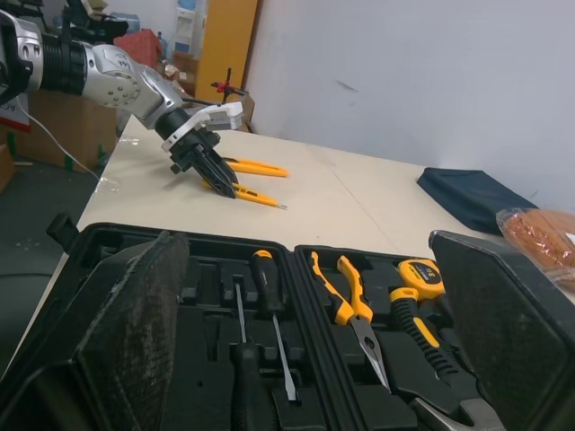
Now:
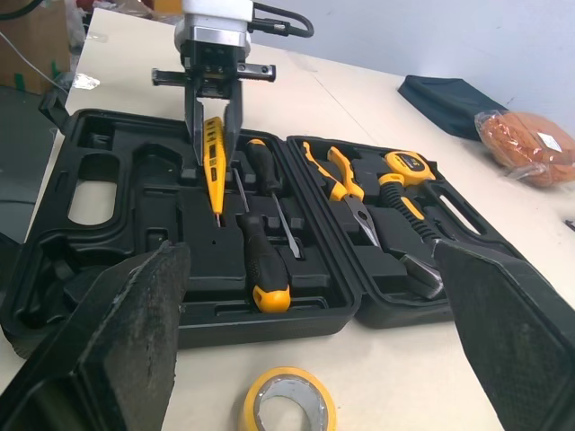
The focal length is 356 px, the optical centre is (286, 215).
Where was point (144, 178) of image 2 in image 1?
hidden
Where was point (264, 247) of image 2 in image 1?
[254, 391]
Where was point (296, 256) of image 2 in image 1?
[292, 399]
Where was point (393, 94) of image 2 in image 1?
[412, 187]
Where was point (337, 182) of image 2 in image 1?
[344, 301]
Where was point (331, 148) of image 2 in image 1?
[340, 257]
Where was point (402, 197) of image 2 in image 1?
[414, 318]
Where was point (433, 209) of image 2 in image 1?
[450, 332]
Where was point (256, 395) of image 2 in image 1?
out of view
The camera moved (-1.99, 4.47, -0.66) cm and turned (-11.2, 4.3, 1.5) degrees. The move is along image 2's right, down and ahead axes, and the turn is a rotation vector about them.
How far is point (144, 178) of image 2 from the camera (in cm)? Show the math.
In image 1: hidden, so can't triangulate
Estimated depth ≈ 28.6 cm
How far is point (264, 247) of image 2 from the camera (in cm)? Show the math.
In image 1: (254, 391)
Lens distortion: small
Without the rotation = (254, 391) rotated by (11.2, -4.3, -1.5) degrees = (234, 313)
Shift in y = 313 - 247 = 66 px
Pixels from centre = 313 - 215 = 98 px
Depth = (focal length × move down - pixels from centre × move ahead) / shift = (356 × 4.47 - 98 × (-0.66)) / 66 = (1591.32 - (-64.68)) / 66 = 1656 / 66 = 25.1 cm
